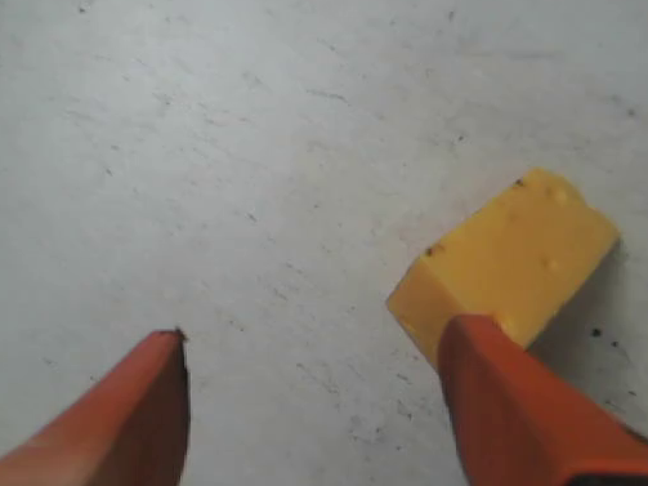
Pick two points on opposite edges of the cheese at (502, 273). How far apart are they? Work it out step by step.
Physical size ~ 3.3 cm
Edge pixels: (455, 226), (549, 320)
Size in the image = sqrt((549 - 455)**2 + (320 - 226)**2) = 133 px
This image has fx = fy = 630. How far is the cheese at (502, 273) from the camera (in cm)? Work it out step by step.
Distance from the camera = focal length * physical size / size in the image = 630 * 3.3 / 133 = 15.6 cm
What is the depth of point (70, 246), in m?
0.23
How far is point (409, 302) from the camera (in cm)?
18.2
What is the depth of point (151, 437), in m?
0.08
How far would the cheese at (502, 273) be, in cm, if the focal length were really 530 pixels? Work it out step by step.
Distance from the camera = focal length * physical size / size in the image = 530 * 3.3 / 133 = 13.2 cm
